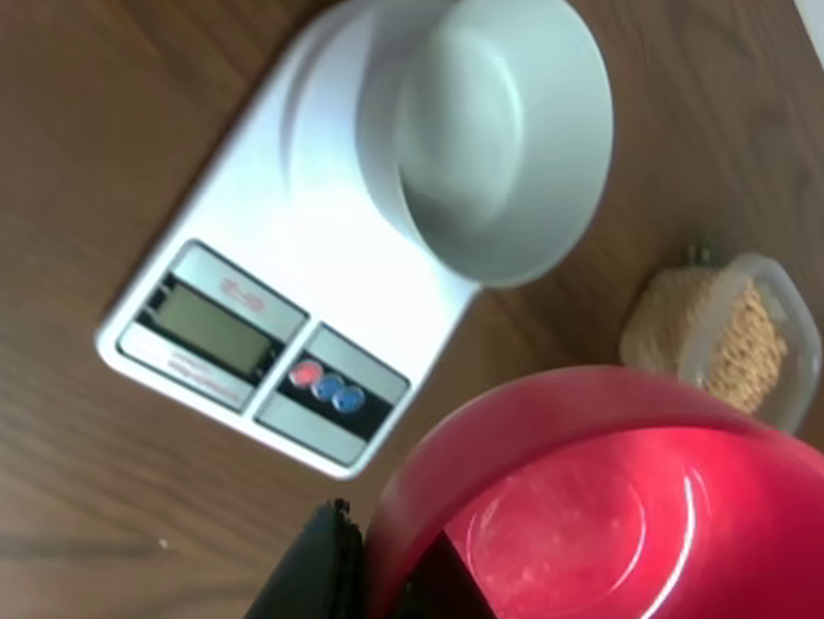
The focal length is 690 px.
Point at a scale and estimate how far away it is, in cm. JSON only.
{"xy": [282, 321], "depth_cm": 30.8}
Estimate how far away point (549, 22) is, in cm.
28.2
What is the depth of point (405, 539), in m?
0.075
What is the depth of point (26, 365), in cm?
27.2
